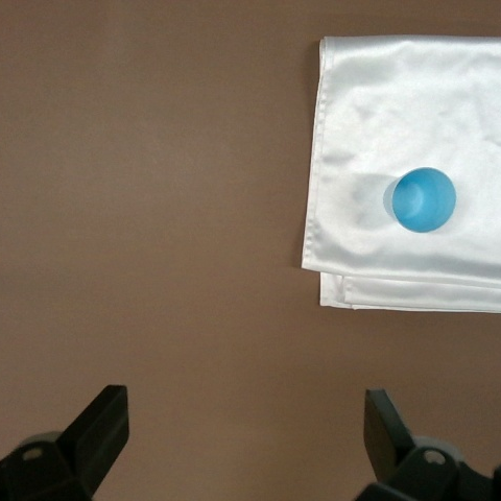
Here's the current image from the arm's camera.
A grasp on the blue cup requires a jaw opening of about 0.07 m.
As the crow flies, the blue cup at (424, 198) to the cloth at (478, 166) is 0.14 m.
